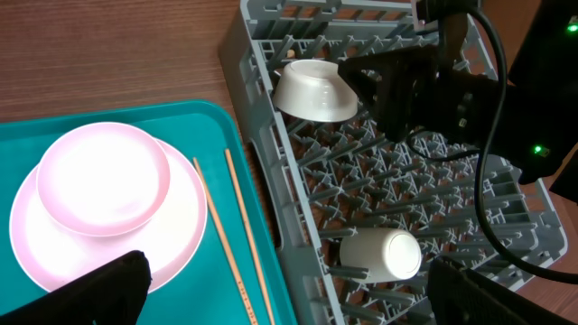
The lateral offset of the grey dish rack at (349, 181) from the gripper fingertips is 3.8 in to the right.
Straight-line range from the fingertips to the pale pink plate at (59, 254): 12.7 in.
The pale pink round bowl at (103, 174) sits 12.7 in from the gripper's fingertips.
Ignoring sideways offset, the grey dish rack is ahead of the fingertips along the gripper's axis by 13.3 in.
The gripper's remaining advance to be level with the small white cup at (313, 96) is 11.6 in.
The lateral move that lines the hand up with the small white cup at (313, 96) is 1.2 in to the right.
